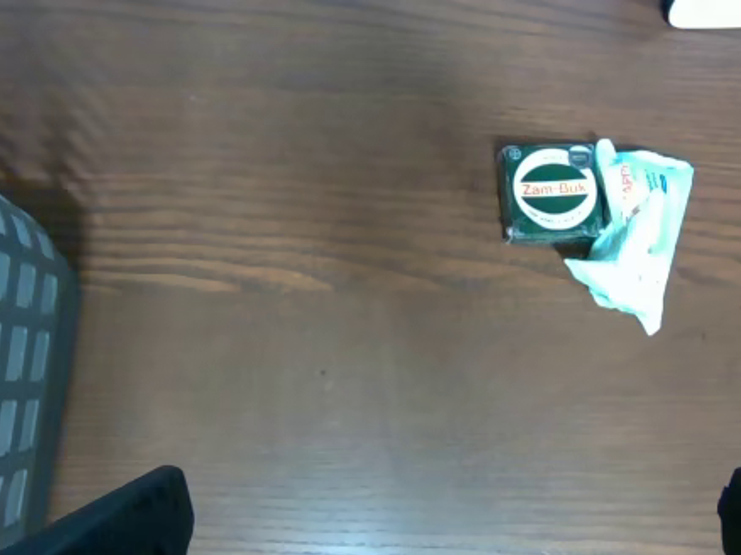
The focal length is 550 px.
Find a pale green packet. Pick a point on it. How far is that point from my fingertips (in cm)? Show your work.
Where the fingertips would meet: pixel (445, 500), depth ≈ 9.5 cm
Pale green packet: pixel (625, 271), depth ≈ 34.6 cm
Ahead = object depth − fingertip depth = 34.6 − 9.5 = 25.1 cm
Right of the fingertips ≈ 11.0 cm
Down from the fingertips ≈ -5.5 cm
Total distance = √(ahead² + right² + down²) = √(25.1² + 11.0² + (-5.5)²) = 28.0 cm
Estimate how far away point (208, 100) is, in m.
0.376
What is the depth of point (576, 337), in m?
0.374
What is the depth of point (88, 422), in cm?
33.6
